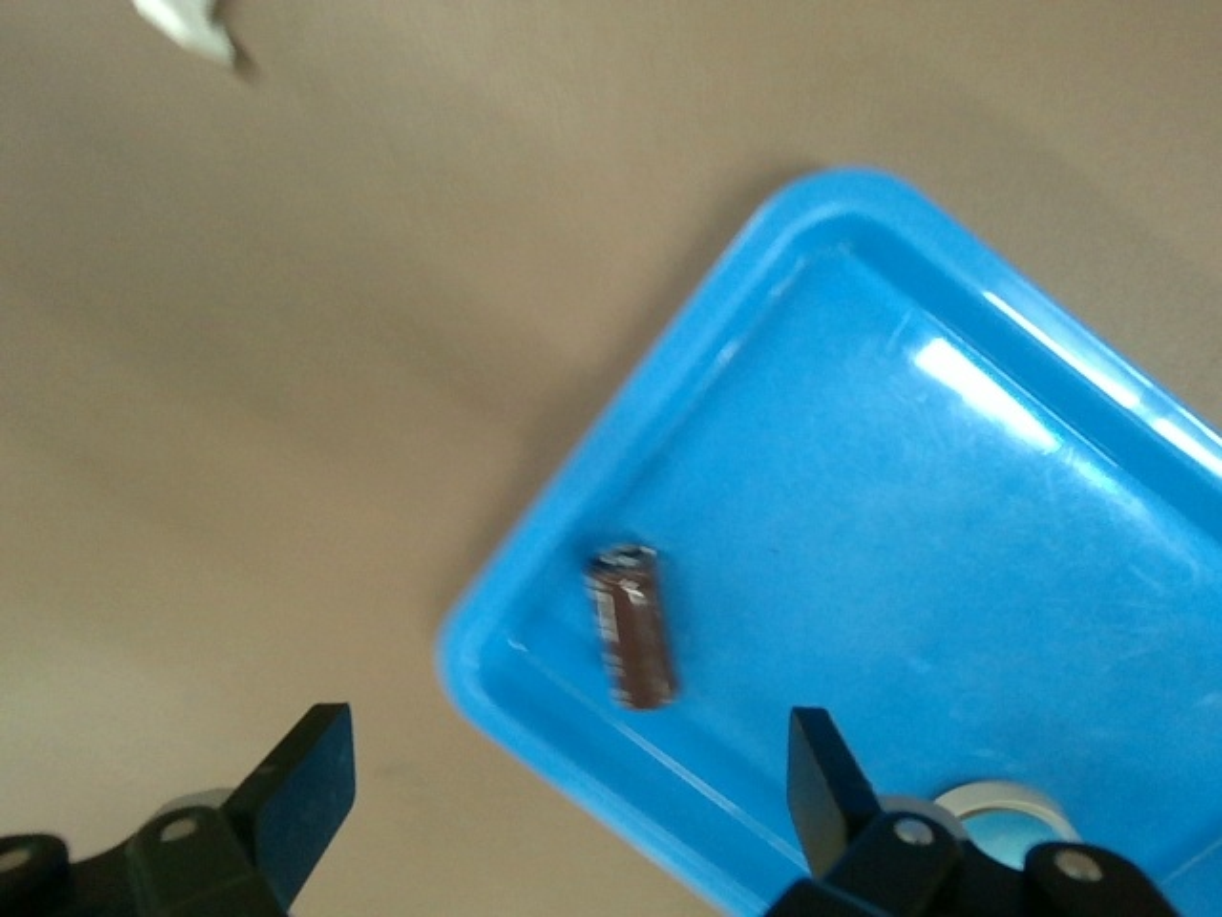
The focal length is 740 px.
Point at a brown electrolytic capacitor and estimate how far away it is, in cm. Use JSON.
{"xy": [631, 623], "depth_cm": 28.2}
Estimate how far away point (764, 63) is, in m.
0.260
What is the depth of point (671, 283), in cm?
28.3
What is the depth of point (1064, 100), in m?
0.248
